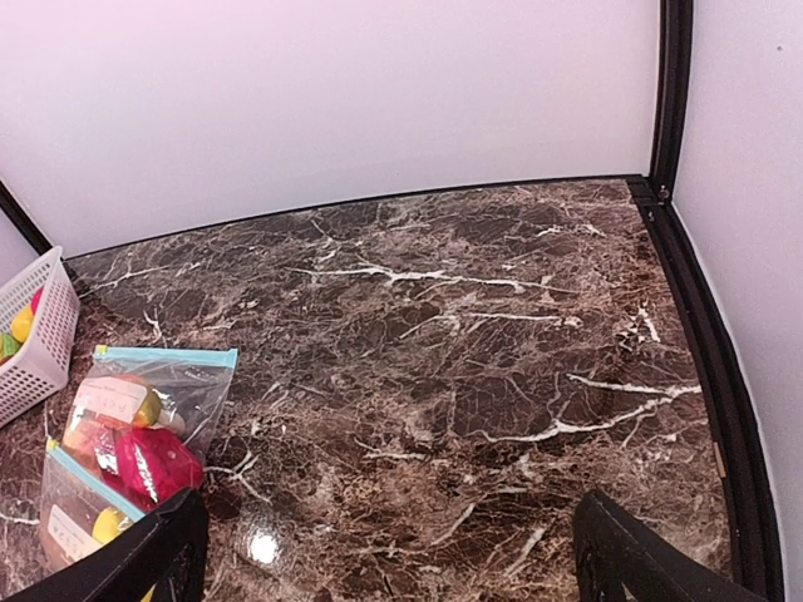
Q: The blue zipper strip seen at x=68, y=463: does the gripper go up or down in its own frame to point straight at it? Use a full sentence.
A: In the gripper's own frame, pointing straight at the blue zipper strip seen at x=68, y=463 requires the gripper to move down.
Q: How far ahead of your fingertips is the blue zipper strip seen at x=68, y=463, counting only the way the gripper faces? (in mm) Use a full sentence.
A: In the gripper's forward direction, the gap from the tips to the blue zipper strip seen at x=68, y=463 measures 135 mm.
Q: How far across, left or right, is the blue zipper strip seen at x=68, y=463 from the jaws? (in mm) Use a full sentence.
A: The arm's lateral step to align the jaws with the blue zipper strip seen at x=68, y=463 is 284 mm to the left.
